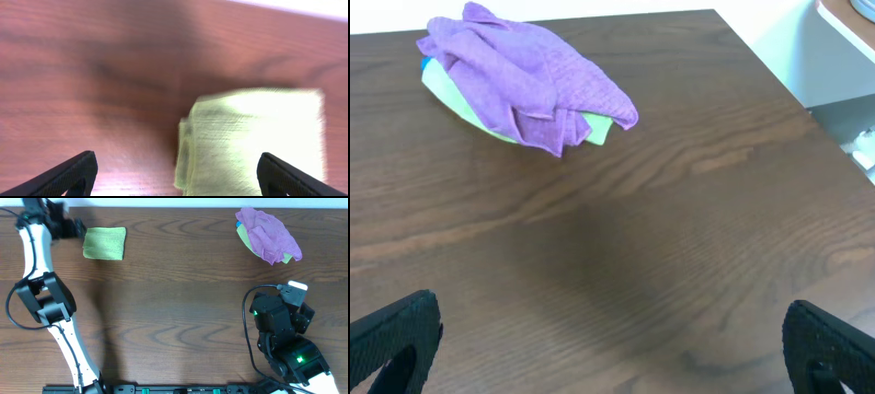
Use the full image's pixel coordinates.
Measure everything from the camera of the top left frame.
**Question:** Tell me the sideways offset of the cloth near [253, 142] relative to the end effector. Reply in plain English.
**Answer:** Estimate: 78 millimetres to the right.

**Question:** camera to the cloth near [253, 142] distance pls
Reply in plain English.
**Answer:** Its depth is about 176 millimetres.

